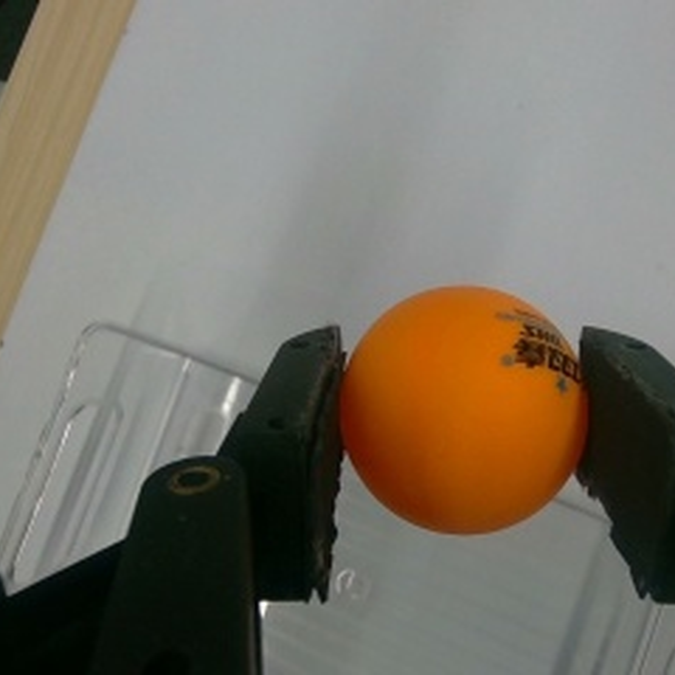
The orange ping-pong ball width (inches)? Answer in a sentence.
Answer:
The estimated width of the orange ping-pong ball is 1.3 in.
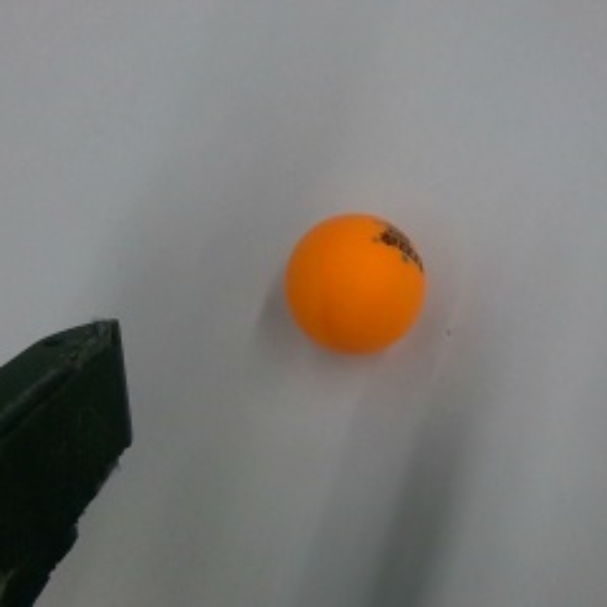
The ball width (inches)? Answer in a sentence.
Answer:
The estimated width of the ball is 1.5 in.
